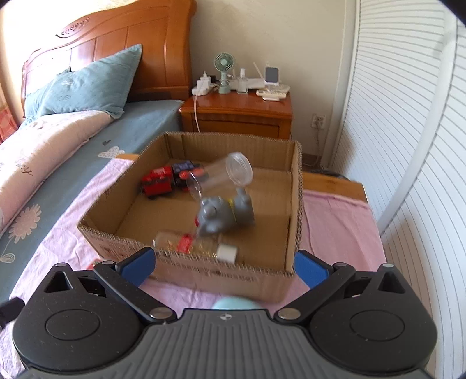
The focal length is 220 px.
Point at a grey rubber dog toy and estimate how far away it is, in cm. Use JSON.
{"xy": [219, 215], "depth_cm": 24.9}
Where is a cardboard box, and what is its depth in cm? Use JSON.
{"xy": [123, 221], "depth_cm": 30.5}
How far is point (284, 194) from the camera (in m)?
0.336
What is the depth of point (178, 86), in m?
0.960
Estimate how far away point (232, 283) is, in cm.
20.0
